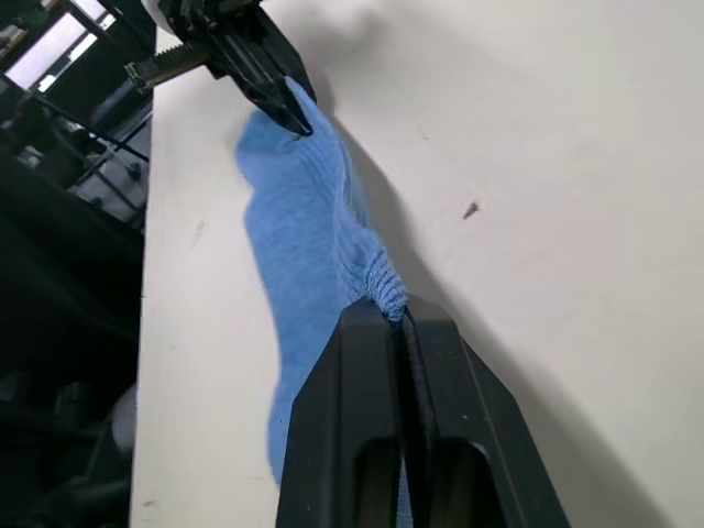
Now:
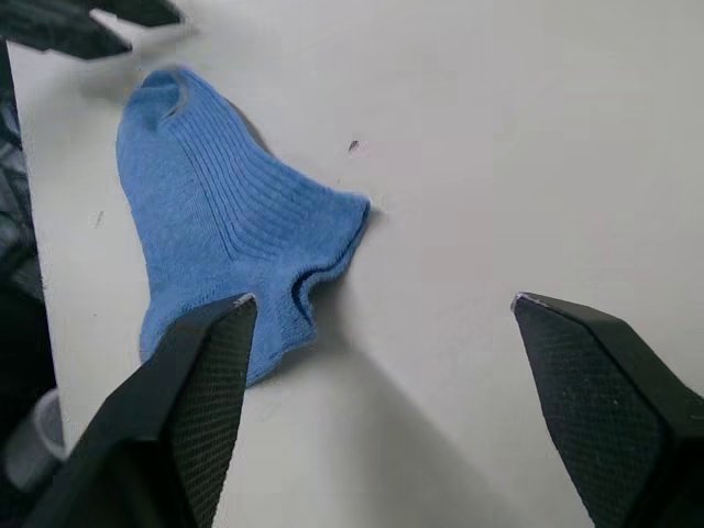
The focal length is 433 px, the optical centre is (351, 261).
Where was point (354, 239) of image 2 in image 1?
hidden
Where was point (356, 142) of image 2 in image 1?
[476, 207]
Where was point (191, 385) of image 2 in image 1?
on the gripper
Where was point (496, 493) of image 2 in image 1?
out of view
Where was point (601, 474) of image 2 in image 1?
on the gripper
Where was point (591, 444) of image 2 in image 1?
on the gripper
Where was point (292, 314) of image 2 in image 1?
hidden
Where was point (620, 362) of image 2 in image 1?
on the gripper
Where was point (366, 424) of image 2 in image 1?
out of view
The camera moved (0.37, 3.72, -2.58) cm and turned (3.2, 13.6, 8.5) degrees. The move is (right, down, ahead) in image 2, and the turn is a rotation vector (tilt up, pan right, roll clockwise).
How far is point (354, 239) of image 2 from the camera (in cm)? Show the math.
Same point in image 1: hidden, so can't triangulate
Estimated depth ~ 16.0 cm
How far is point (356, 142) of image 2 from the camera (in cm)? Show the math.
Same point in image 1: (476, 207)
Lens distortion: small
Corrected for the turn = (476, 207) rotated by (-3.2, -13.6, -8.5) degrees = (363, 223)
Disparity in y = 223 - 142 = 81 px
Pixels from centre = 223 - 261 = -38 px
Depth = (focal length * move down - pixels from centre * move ahead) / disparity = (433 * 3.72 - (-38) * (-2.58)) / 81 = (1610.76 - 98.04) / 81 = 1512.72 / 81 = 18.7 cm
